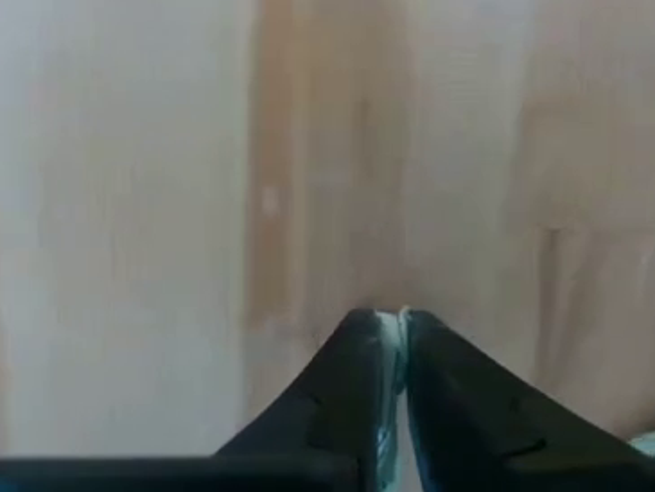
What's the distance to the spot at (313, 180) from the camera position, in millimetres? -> 102 mm
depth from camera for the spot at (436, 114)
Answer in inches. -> 3.9 in
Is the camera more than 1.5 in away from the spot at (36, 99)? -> yep
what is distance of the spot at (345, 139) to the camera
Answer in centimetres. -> 10.0 cm
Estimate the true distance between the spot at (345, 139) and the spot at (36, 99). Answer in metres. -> 0.051 m
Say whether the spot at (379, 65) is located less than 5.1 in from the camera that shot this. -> yep
